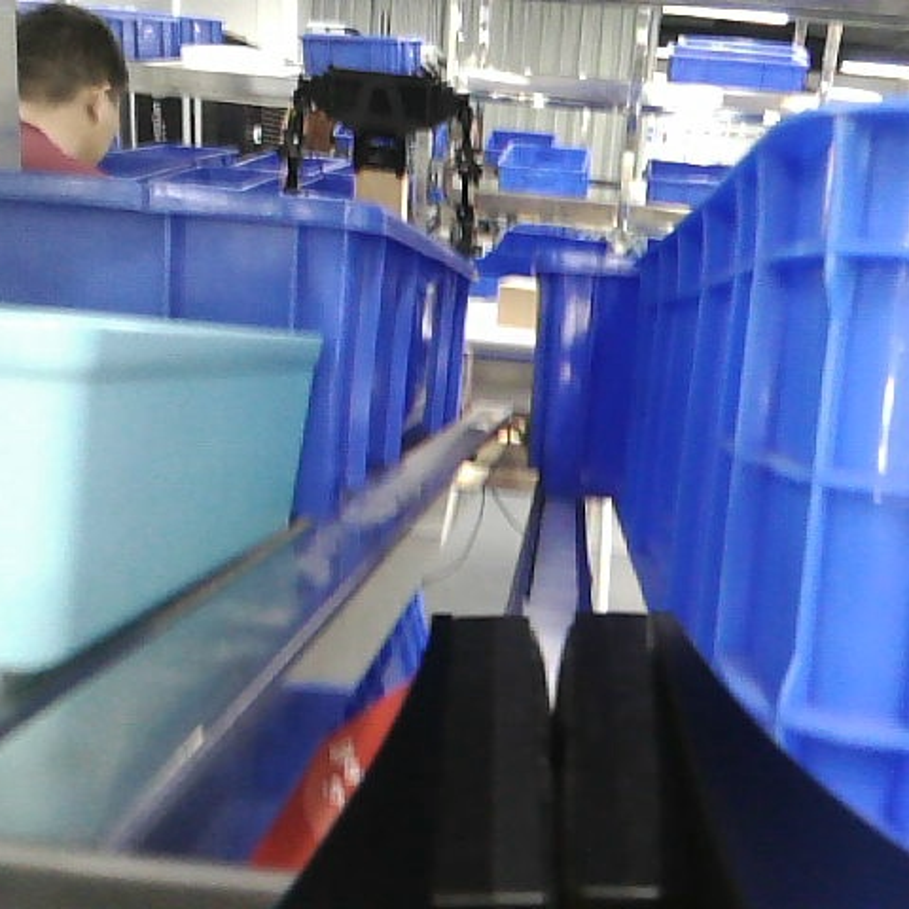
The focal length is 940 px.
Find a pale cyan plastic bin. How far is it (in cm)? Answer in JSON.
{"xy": [118, 453], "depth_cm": 29.4}
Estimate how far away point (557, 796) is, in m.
0.082
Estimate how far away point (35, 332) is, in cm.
25.2
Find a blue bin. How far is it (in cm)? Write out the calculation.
Location: (589, 292)
Endpoints: (579, 496), (588, 251)
Size in pixels = √((588 − 579)² + (496 − 251)²) = 245 px
Actual size ≈ 17.2 cm
Distance from the camera = focal length × actual size / size in pixels = 940 × 17.2 / 245 = 66.0 cm
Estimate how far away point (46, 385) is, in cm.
25.8
